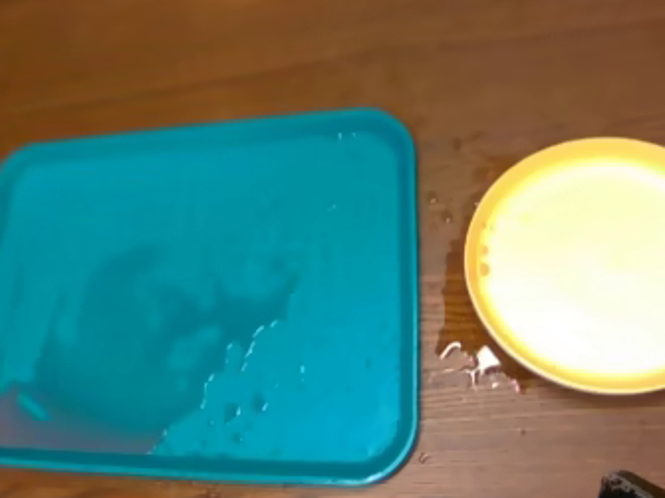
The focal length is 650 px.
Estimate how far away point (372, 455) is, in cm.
46.1
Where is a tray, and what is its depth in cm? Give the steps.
Location: (171, 211)
Edges: (180, 127), (180, 477)
Size in the image = 477 - 127 = 350 px
Physical size ≈ 30.7 cm
Depth = focal length · physical size / size in the image = 650 · 30.7 / 350 = 57.0 cm
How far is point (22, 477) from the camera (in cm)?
54.0
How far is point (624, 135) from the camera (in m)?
0.486
